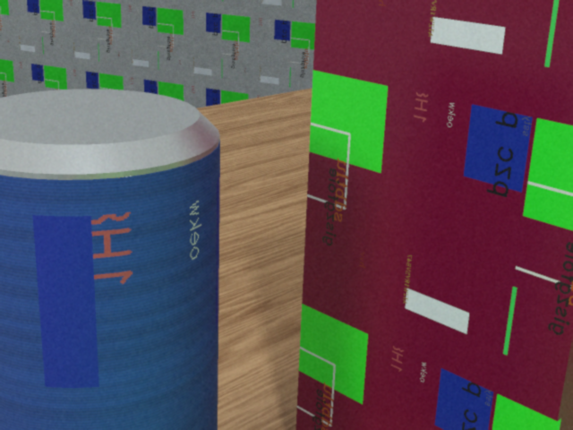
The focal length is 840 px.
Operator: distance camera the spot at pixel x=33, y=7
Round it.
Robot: 307 centimeters
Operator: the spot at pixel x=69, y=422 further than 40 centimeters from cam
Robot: no
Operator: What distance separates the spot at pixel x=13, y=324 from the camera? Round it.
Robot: 15 centimeters
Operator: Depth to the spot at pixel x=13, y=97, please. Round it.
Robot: 18 centimeters
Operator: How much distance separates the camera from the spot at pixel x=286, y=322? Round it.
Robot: 37 centimeters
